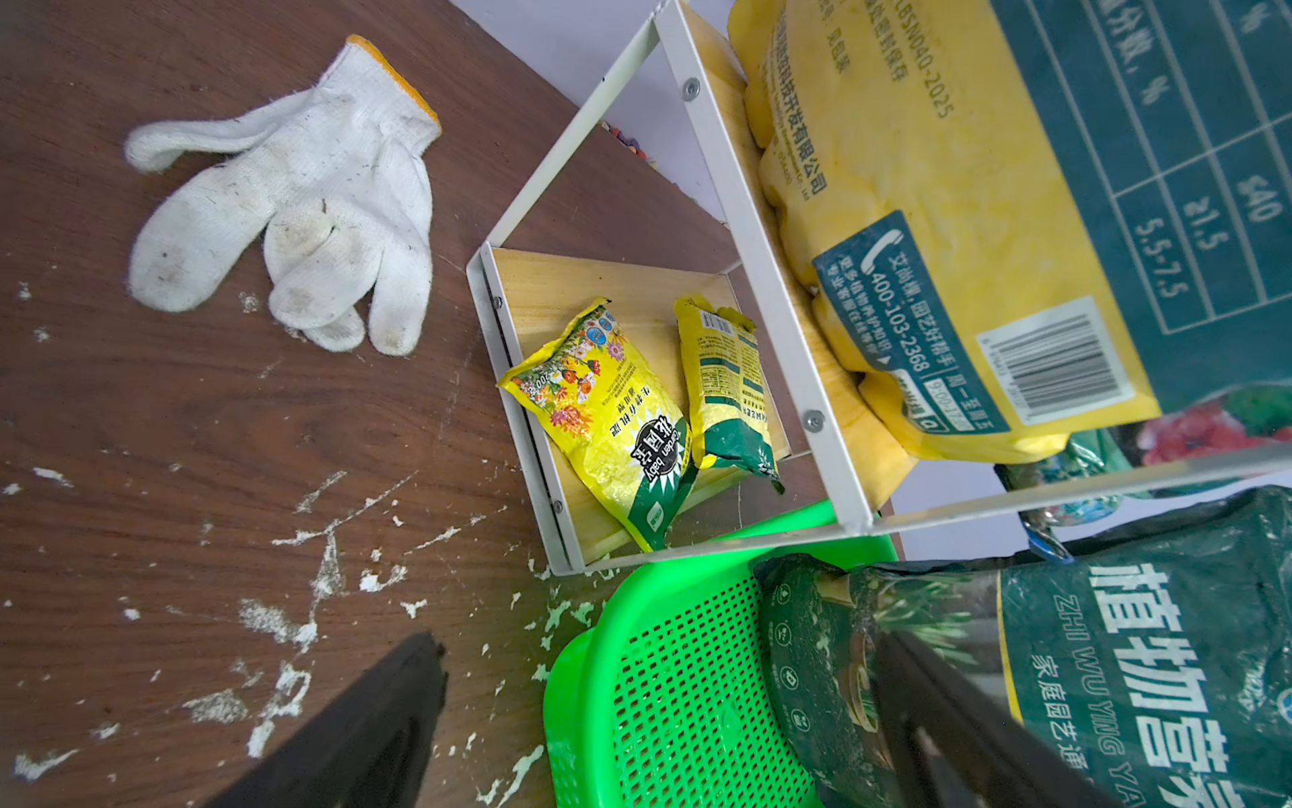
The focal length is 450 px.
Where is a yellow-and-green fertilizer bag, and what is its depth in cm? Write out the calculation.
Pixel: (720, 343)
Endpoints: (709, 302), (737, 467)
Size in the image = sqrt((737 - 709)^2 + (467 - 302)^2) = 167 px
Real size ≈ 13.7 cm
Depth = focal length * real size / size in the image = 450 * 13.7 / 167 = 36.9 cm
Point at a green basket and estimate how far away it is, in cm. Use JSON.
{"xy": [657, 705], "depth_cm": 30.1}
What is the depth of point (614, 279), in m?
0.37
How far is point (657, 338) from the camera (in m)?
0.38
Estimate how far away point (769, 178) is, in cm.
16.4
